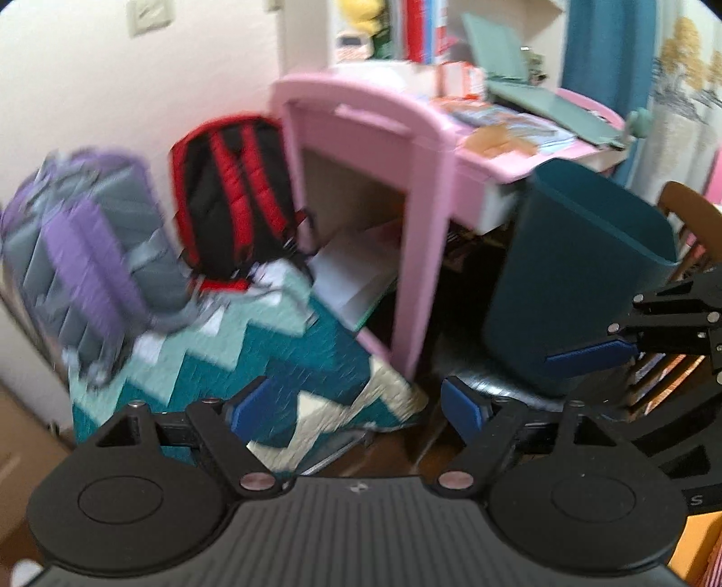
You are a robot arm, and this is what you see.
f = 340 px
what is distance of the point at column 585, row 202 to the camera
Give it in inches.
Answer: 17.8
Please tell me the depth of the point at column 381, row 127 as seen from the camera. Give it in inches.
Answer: 19.4
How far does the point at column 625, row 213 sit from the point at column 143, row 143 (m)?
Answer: 0.913
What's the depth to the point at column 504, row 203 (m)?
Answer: 0.410
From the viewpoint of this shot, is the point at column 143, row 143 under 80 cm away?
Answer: Yes
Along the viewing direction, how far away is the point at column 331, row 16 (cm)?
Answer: 44.8
